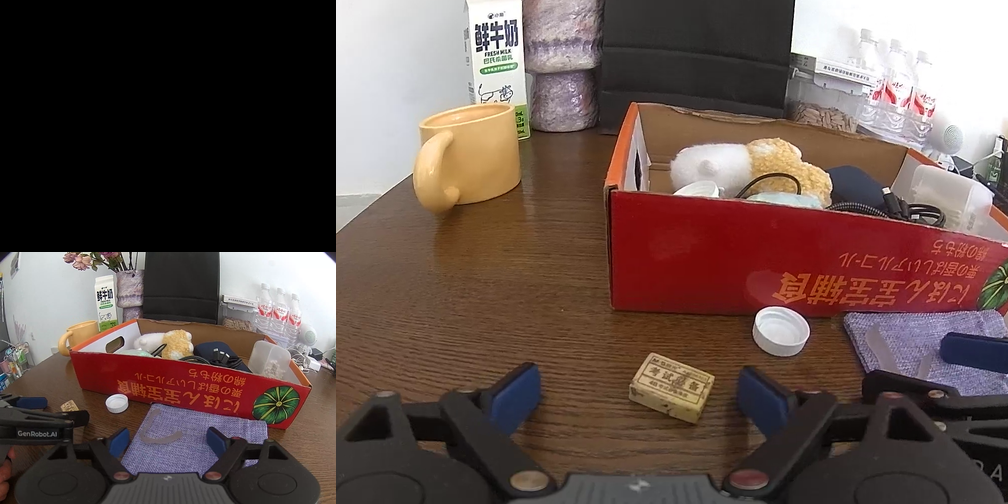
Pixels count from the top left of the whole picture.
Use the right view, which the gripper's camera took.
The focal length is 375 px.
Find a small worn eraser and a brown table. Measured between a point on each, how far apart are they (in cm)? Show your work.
Small worn eraser: pixel (671, 393), depth ≈ 14.7 cm
Brown table: pixel (441, 295), depth ≈ 20.9 cm
Gap across the image ≈ 14.0 cm
Depth gap = 20.9 − 14.7 = 6.2 cm
Distance = √(gap across the image² + depth gap²) = √(14.0² + 6.2²) = 15.3 cm
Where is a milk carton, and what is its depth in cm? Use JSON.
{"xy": [497, 55], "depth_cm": 39.8}
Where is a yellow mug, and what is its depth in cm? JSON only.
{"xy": [476, 158], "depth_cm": 29.1}
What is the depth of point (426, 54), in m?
0.532
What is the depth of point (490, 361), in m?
0.171
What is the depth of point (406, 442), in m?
0.065
